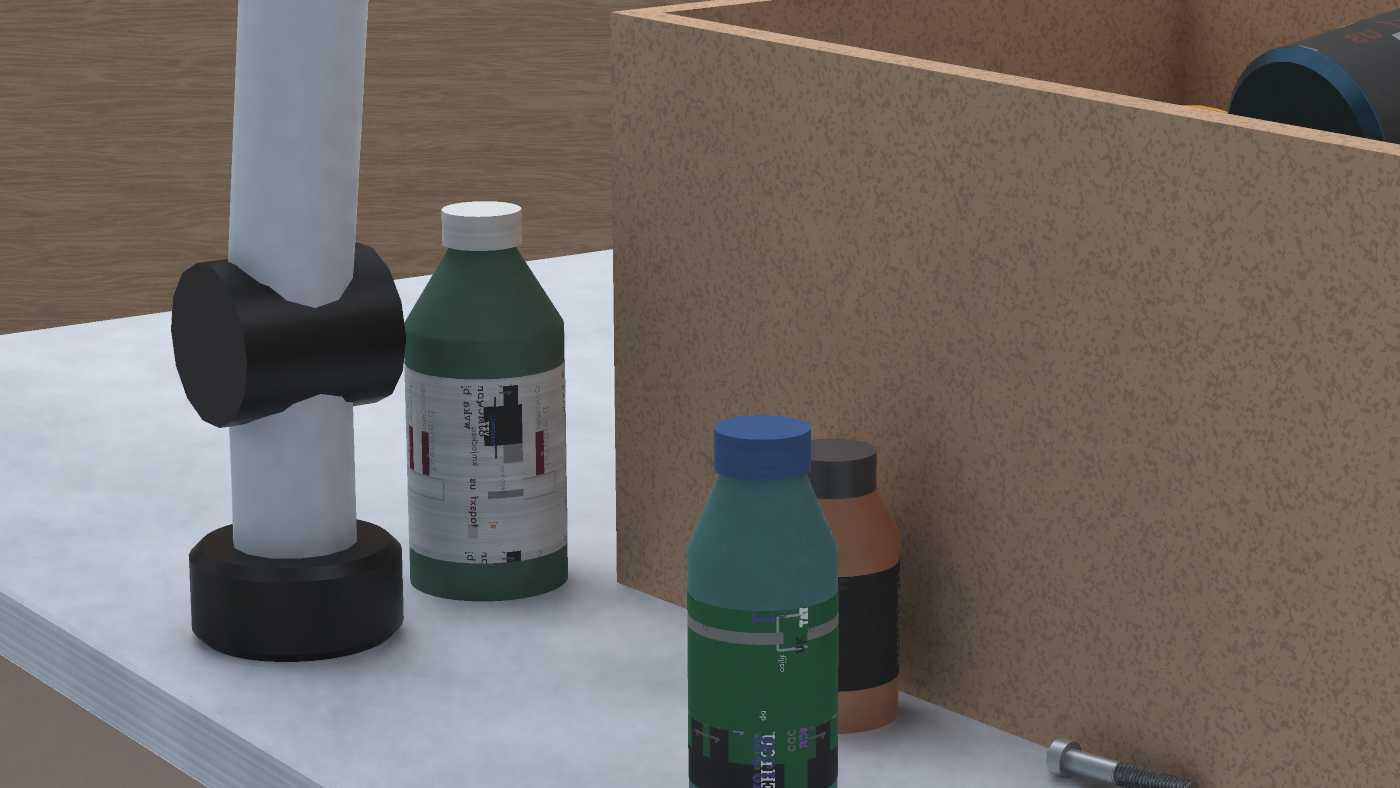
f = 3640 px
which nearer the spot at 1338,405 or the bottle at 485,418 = spot at 1338,405
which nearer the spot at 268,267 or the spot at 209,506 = spot at 268,267
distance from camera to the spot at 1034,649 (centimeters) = 121
